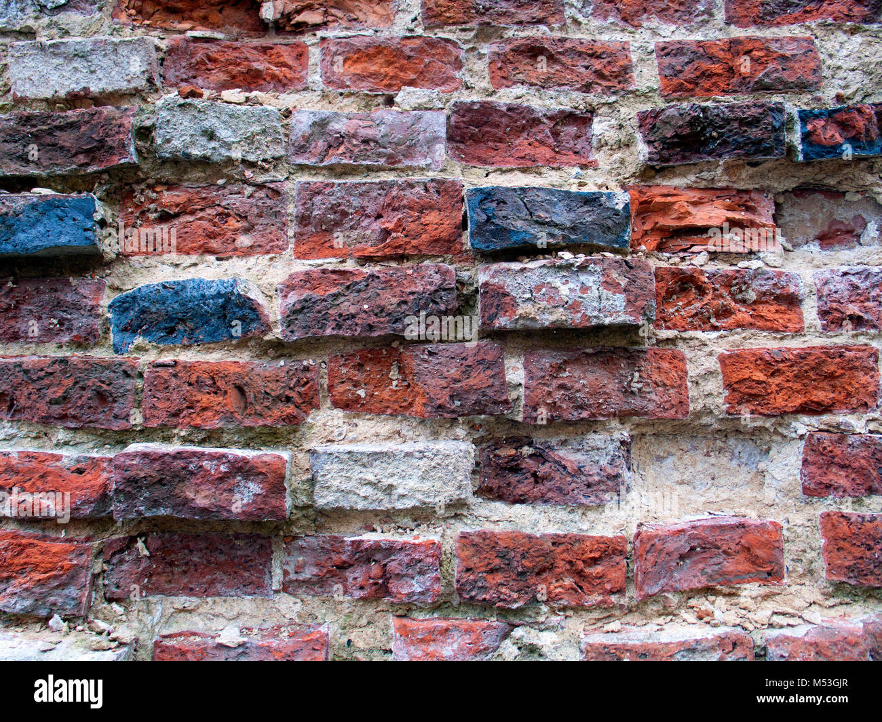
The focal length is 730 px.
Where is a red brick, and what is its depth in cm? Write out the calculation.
Location: (420, 382)
Endpoints: (328, 382), (505, 382)
Apparent span = 505 - 328 = 177 px
True span ≈ 16.6 cm
Depth = focal length × true span / apparent span = 730 × 16.6 / 177 = 68.5 cm
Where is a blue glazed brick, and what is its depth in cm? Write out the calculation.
Location: (547, 217)
Endpoints: (469, 216), (629, 219)
Apparent span = √((629 - 469)² + (219 - 216)²) = 160 px
True span ≈ 14.9 cm
Depth = focal length × true span / apparent span = 730 × 14.9 / 160 = 68.0 cm
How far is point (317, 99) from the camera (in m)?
0.718
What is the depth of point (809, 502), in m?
0.696
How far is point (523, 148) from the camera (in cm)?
71.6
